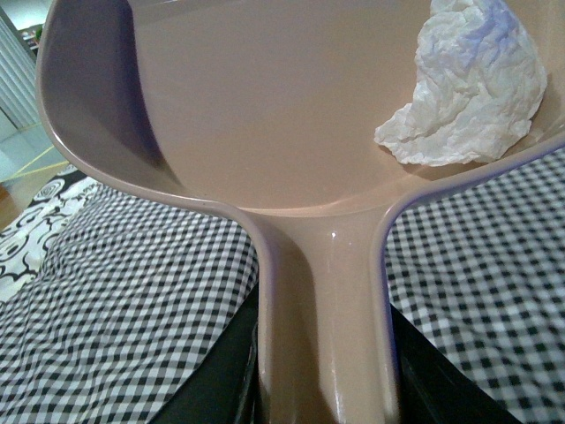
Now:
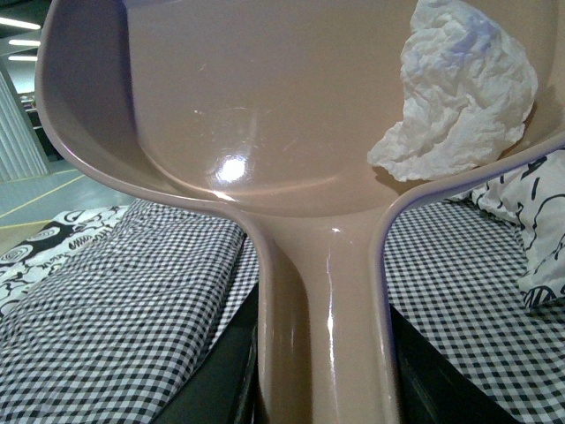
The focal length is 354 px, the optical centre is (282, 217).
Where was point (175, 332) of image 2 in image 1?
[226, 250]
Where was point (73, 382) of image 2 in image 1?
[128, 311]
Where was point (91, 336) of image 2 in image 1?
[137, 262]
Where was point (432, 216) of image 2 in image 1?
hidden
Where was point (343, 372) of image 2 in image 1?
moved
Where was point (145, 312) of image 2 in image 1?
[189, 232]
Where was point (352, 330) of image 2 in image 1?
moved
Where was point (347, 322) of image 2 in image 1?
moved
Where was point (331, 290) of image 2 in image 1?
moved
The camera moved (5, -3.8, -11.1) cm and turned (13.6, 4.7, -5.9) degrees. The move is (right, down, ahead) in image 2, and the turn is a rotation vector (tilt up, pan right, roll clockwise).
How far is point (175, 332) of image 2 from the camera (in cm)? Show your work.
Match in image 1: (226, 250)
Lens distortion: small
With the camera's turn undone = (226, 250) rotated by (-13.6, -4.7, 5.9) degrees = (184, 332)
Disparity in x = 184 - 175 = 9 px, too small to triangulate
Depth by eye: about 65.7 cm
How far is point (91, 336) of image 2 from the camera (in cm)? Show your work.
Match in image 1: (137, 262)
Lens distortion: small
With the camera's turn undone = (137, 262) rotated by (-13.6, -4.7, 5.9) degrees = (83, 337)
Disparity in x = 83 - 91 = -8 px, too small to triangulate
Depth by eye: about 67.7 cm
